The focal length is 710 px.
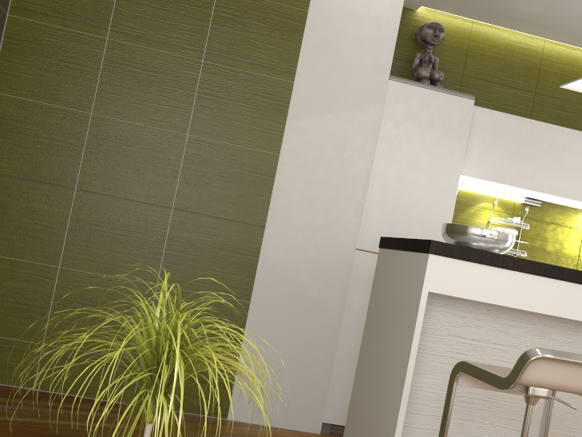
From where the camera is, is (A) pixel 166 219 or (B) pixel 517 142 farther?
(B) pixel 517 142

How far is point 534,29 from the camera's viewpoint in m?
4.54

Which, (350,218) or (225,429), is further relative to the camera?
(350,218)

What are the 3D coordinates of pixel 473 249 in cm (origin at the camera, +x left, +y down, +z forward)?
(-70, 12, 272)

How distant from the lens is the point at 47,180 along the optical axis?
3.75 metres

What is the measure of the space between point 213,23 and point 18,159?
4.19 ft

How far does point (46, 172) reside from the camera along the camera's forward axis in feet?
12.3

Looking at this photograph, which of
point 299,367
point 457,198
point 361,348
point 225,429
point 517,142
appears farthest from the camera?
point 457,198

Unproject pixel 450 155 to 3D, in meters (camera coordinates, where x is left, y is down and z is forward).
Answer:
(-0.93, -0.37, 4.14)

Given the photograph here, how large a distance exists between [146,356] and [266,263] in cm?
237

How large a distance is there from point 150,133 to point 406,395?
2022 millimetres

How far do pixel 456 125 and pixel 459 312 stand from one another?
5.09 ft

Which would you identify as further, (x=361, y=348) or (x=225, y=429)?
(x=225, y=429)

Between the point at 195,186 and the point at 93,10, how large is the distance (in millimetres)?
1086

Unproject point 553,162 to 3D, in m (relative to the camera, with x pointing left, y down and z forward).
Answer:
(-1.63, -0.35, 4.39)

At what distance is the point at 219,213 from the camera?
3.90 meters

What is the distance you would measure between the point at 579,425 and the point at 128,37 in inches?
115

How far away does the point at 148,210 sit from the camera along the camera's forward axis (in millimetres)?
3840

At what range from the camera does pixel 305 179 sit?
3.99 meters

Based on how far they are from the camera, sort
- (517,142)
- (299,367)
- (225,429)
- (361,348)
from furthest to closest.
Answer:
(517,142)
(299,367)
(225,429)
(361,348)

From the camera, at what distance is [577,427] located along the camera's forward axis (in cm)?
302

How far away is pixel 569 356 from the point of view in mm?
2083

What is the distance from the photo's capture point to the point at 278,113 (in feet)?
13.0
